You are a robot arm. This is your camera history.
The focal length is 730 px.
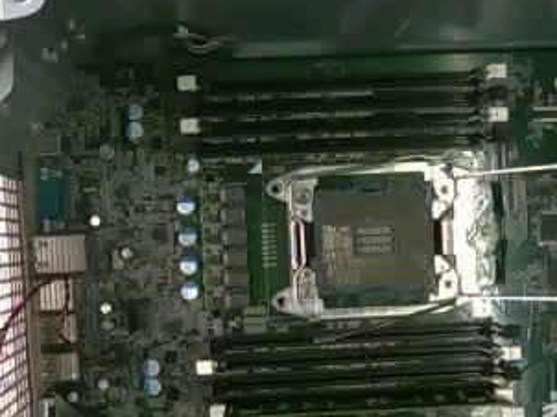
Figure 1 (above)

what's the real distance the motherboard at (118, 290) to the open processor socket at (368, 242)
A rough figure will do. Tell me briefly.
Looks like 0.12m.
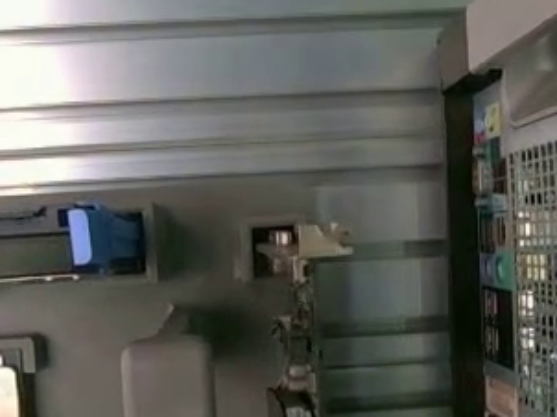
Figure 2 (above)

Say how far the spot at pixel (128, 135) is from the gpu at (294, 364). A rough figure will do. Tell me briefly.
About 0.15m apart.
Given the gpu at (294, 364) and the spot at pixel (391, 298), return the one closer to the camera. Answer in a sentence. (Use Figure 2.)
That would be the gpu at (294, 364).
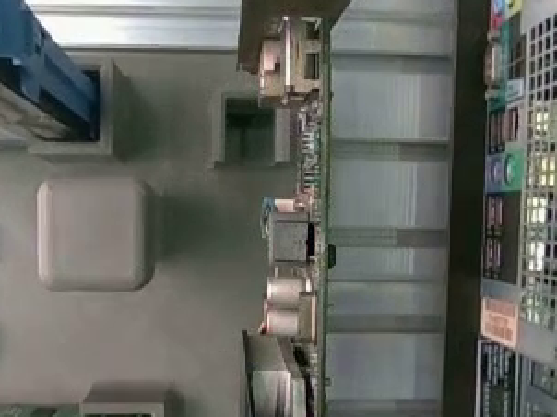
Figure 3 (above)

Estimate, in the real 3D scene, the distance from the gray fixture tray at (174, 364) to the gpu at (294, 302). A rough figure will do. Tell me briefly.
roughly 0.19m
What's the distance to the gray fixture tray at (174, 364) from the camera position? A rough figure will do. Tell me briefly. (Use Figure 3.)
0.33m from the camera.
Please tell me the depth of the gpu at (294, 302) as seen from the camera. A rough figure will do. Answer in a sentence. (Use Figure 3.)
That's 0.15m.
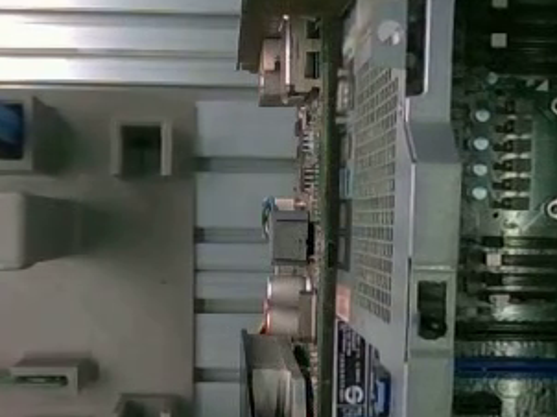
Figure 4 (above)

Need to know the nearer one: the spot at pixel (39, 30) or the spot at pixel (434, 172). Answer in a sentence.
The spot at pixel (434, 172) is nearer the lens.
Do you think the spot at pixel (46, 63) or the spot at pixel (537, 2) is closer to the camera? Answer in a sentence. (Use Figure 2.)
The closer one is the spot at pixel (537, 2).
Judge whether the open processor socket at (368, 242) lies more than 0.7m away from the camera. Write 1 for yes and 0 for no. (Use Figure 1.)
0
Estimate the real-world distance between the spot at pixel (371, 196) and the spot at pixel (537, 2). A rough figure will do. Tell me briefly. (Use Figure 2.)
About 0.14m apart.
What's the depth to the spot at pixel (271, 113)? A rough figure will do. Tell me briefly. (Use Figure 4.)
0.41m, roughly.
